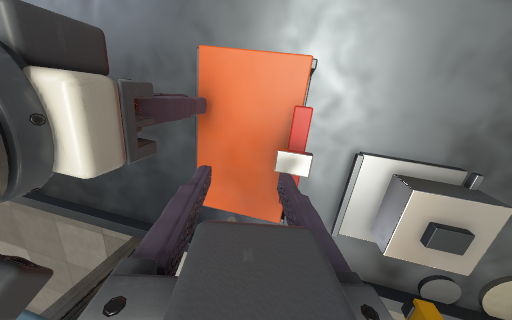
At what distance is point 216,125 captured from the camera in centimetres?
22.1

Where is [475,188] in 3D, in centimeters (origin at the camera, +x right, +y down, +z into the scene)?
(27.7, 3.6, 23.6)

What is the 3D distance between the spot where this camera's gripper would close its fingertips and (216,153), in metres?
0.08

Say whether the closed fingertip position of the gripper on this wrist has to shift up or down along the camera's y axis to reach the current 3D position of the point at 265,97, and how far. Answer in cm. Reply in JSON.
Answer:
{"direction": "up", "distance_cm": 8.3}

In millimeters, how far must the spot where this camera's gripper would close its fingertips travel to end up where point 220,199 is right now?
101

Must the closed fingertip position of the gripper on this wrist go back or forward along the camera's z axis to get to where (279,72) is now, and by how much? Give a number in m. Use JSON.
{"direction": "forward", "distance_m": 0.022}

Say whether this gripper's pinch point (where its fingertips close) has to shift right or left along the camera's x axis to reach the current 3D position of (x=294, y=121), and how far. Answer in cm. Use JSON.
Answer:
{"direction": "right", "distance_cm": 4.7}

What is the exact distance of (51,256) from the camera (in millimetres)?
2177

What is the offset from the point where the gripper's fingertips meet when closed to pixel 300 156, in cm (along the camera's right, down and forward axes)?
(5.3, -1.9, 1.3)

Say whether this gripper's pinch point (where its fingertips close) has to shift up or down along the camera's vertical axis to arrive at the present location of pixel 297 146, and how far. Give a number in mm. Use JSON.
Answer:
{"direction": "up", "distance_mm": 30}

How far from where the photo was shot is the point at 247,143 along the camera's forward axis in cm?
22.0

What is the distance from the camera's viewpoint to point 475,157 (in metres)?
0.25

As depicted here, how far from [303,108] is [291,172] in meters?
0.06

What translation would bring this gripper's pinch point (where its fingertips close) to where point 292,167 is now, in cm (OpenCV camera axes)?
(4.6, -0.9, 1.9)

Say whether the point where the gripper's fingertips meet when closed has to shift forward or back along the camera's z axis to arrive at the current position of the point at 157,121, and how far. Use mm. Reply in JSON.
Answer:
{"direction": "back", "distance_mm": 36}

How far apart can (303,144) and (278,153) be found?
27 millimetres

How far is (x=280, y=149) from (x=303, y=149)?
0.02 meters

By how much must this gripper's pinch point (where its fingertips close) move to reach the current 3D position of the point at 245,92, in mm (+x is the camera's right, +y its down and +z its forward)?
(-2, -89, 35)

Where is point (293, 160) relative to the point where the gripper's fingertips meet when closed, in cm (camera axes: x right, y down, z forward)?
(4.6, -1.6, 1.6)

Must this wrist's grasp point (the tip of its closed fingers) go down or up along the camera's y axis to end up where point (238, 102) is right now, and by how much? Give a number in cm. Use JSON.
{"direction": "up", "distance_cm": 8.0}
